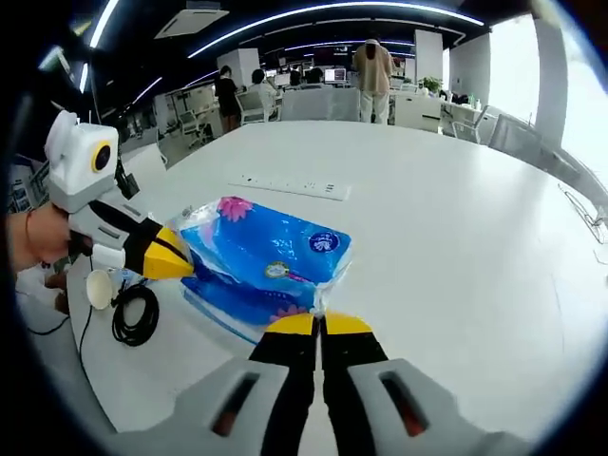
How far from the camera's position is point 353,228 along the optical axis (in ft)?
0.989

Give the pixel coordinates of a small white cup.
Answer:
(98,287)

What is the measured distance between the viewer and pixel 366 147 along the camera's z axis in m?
0.550

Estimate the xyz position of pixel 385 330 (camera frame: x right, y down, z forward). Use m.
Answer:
(0.075, 0.114, 0.180)

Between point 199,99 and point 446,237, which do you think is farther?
point 199,99

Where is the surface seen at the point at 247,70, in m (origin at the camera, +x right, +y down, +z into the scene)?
(-1.856, -4.219, 4.190)

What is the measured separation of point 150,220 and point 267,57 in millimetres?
3894

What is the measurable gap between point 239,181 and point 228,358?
388 millimetres

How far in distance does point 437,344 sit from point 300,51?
402.1cm

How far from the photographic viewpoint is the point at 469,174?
0.410m

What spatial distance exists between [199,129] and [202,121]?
23.0 centimetres

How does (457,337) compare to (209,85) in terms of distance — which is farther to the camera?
(209,85)

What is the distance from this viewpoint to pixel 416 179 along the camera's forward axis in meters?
0.399

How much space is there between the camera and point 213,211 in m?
0.171

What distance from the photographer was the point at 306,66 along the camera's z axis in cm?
278.8

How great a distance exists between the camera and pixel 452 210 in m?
0.310

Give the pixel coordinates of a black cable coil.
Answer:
[133, 313]

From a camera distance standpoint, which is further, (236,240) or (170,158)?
(170,158)

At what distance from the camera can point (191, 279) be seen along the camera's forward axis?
148mm

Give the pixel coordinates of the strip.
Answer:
[285,186]
